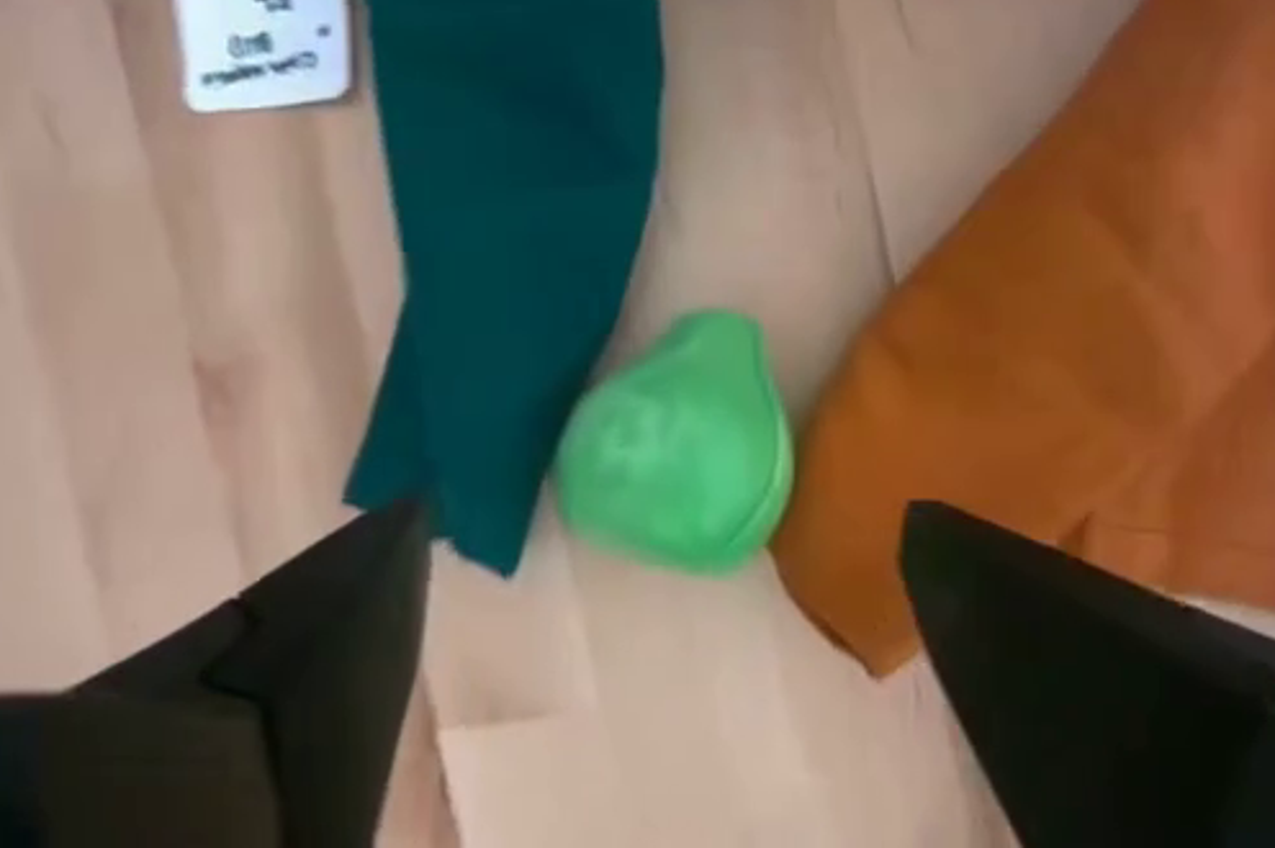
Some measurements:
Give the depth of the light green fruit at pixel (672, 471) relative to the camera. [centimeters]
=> Estimated at 17.0cm.
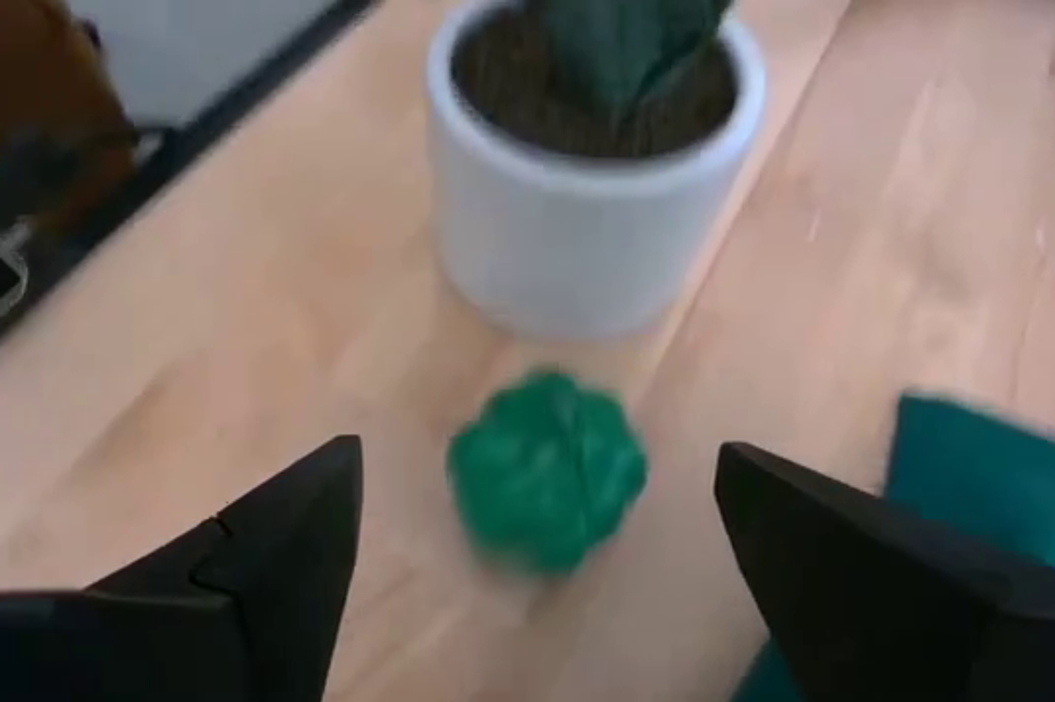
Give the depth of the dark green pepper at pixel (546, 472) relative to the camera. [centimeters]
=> Estimated at 14.2cm.
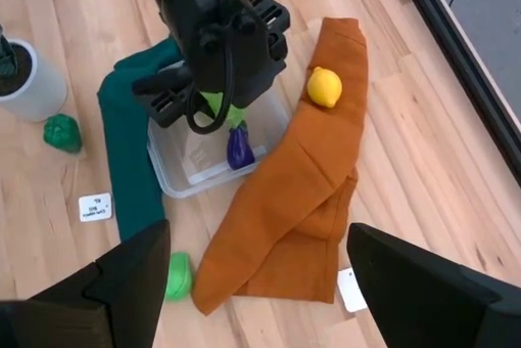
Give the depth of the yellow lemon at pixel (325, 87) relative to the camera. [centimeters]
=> Estimated at 43.1cm.
